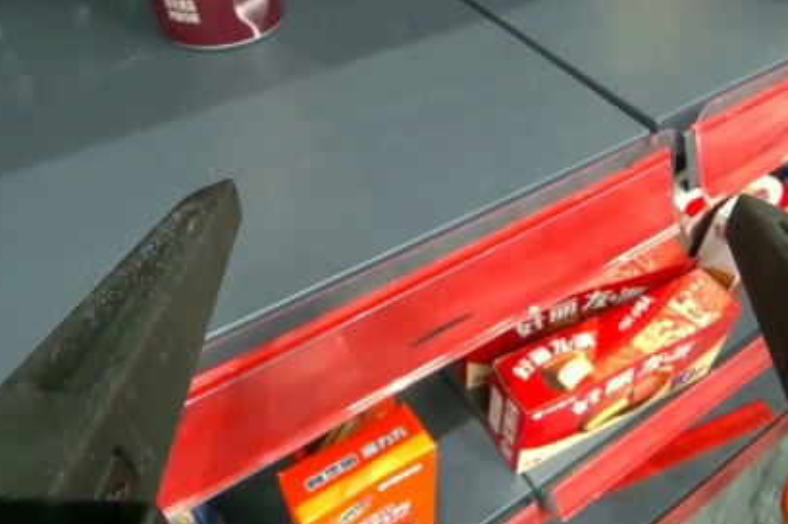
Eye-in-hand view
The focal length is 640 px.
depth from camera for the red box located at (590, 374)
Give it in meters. approximately 0.534 m
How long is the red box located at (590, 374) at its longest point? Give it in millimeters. approximately 252 mm
